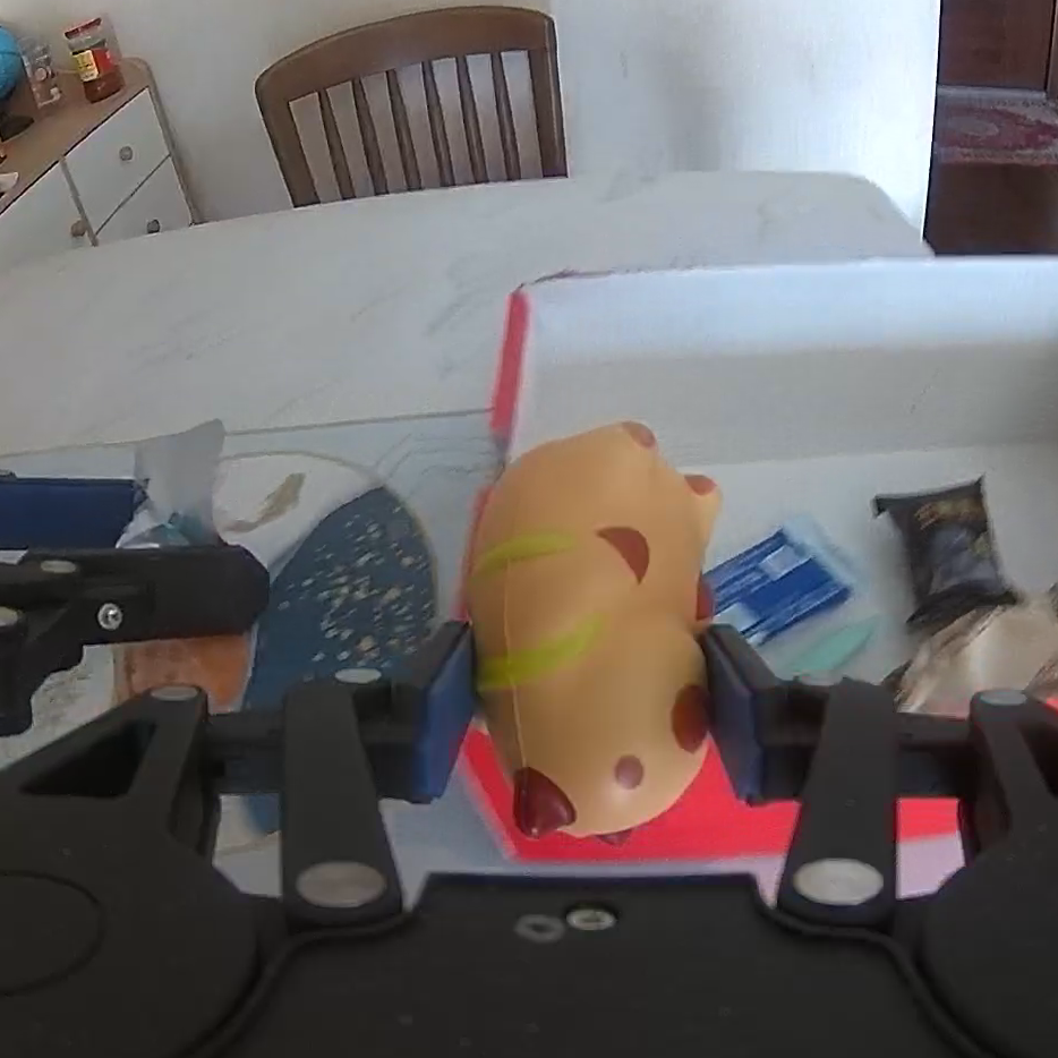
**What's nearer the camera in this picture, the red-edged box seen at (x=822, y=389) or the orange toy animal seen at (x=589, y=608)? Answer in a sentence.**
Of the red-edged box seen at (x=822, y=389) and the orange toy animal seen at (x=589, y=608), the lower depth value goes to the orange toy animal.

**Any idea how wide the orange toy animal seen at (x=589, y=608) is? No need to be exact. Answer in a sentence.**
In reality, the orange toy animal seen at (x=589, y=608) is 4 cm wide.

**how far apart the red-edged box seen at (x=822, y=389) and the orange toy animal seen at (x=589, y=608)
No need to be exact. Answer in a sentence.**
From the red-edged box seen at (x=822, y=389) to the orange toy animal seen at (x=589, y=608) it is 29 cm.

